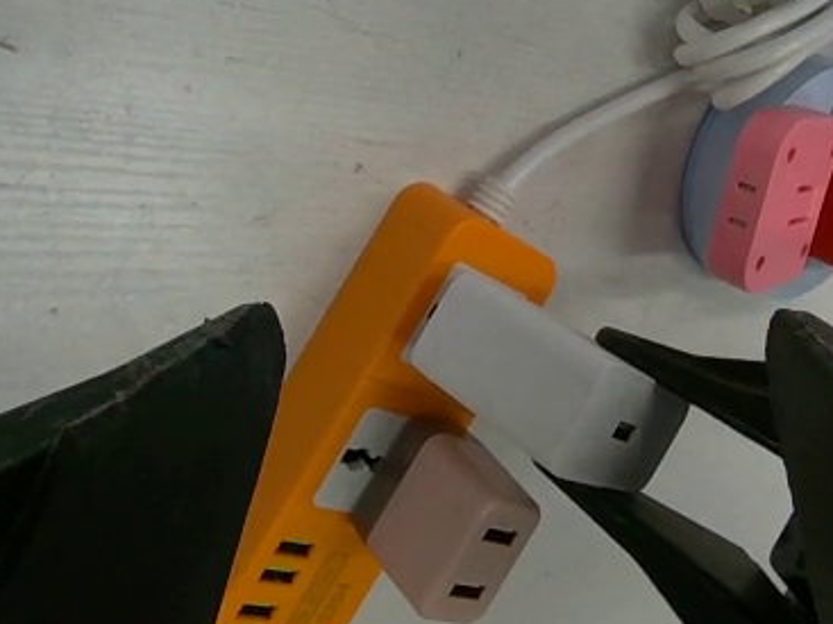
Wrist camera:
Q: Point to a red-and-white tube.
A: can't see any red-and-white tube
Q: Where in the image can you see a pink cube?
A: (775, 200)
